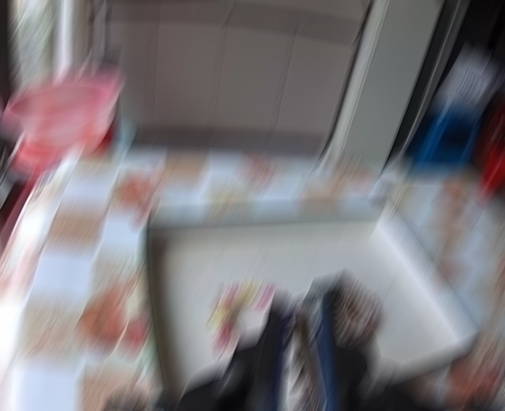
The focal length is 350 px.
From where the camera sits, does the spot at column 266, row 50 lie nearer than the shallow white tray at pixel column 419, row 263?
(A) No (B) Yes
A
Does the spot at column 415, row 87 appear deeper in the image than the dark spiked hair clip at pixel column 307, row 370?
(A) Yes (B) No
A
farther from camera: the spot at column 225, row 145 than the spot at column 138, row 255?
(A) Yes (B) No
A
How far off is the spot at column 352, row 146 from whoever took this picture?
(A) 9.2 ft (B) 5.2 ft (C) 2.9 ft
B
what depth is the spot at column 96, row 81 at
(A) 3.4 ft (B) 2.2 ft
A
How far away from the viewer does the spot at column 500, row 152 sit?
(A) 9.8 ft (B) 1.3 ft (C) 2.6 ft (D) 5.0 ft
D
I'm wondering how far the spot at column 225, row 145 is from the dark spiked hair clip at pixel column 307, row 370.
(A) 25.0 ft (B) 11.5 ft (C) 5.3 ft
C
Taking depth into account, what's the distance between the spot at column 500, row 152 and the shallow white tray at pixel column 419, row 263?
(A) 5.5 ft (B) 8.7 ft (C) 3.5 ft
A
